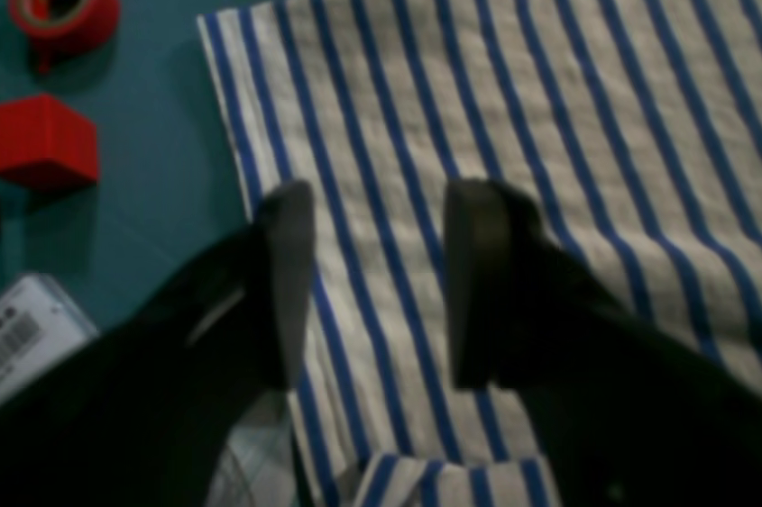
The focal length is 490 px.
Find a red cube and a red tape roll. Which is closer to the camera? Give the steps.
Red cube: at (40, 141), depth: about 20.5 cm
Red tape roll: at (62, 1), depth: about 25.3 cm
Compare the depths: 20.5 < 25.3
Closer: red cube
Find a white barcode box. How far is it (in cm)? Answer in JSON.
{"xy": [18, 342], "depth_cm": 20.1}
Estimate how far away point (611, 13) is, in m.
0.21
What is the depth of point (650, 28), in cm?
21.2
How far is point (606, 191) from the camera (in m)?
0.20
